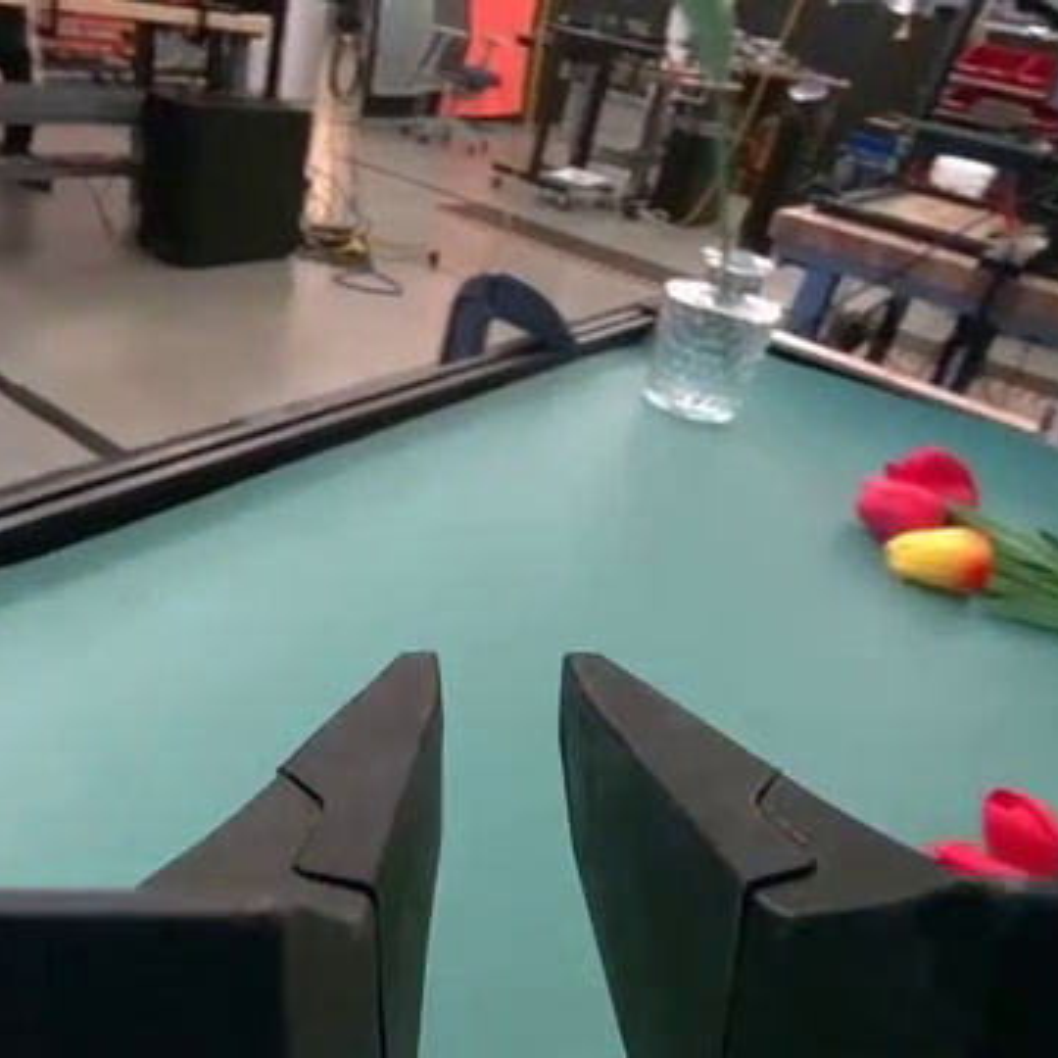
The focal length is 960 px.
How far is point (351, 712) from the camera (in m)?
0.09
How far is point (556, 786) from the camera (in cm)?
30.1
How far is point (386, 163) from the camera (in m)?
5.51
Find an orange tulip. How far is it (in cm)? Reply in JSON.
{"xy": [936, 556], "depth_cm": 45.3}
